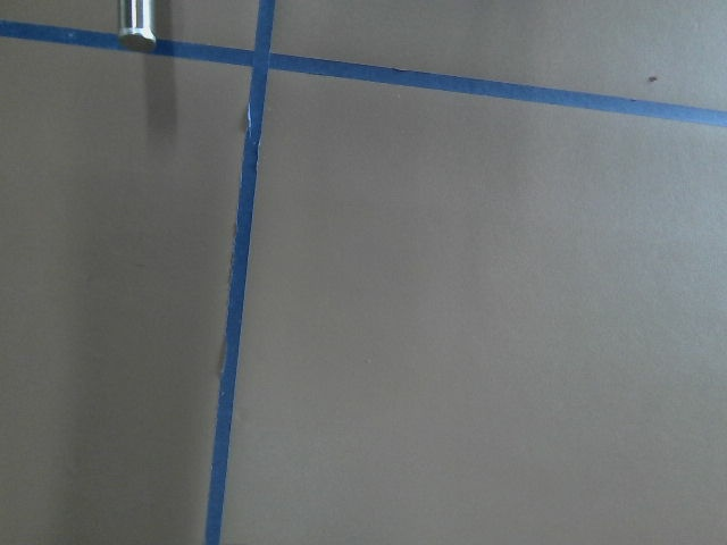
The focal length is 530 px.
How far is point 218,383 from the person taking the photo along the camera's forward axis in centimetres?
34.0

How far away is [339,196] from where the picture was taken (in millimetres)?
342

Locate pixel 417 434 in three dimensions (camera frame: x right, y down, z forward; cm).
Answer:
(3.5, 10.9, 35.1)

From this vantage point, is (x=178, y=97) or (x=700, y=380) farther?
(x=700, y=380)

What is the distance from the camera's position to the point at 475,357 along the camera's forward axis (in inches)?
13.85

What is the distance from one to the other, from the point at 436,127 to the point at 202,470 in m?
0.27

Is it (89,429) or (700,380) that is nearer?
(89,429)

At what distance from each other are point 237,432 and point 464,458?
0.15 m

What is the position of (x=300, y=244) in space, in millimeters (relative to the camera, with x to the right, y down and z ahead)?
(-42, -17, 341)

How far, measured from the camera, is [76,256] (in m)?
0.33

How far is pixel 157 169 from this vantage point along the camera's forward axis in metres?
0.33

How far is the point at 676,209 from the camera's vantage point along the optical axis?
0.36 m

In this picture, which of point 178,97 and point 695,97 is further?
point 695,97

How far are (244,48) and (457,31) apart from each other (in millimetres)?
138

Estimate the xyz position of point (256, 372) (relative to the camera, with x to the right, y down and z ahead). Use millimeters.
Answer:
(-71, 67, 342)

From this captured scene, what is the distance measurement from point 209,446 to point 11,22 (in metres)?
0.29

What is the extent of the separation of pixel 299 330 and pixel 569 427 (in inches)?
7.68

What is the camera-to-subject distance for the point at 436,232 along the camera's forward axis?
34.7 cm

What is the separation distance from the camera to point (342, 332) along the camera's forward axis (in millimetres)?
345

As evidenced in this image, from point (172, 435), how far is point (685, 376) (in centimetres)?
34.9

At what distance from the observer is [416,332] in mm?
348
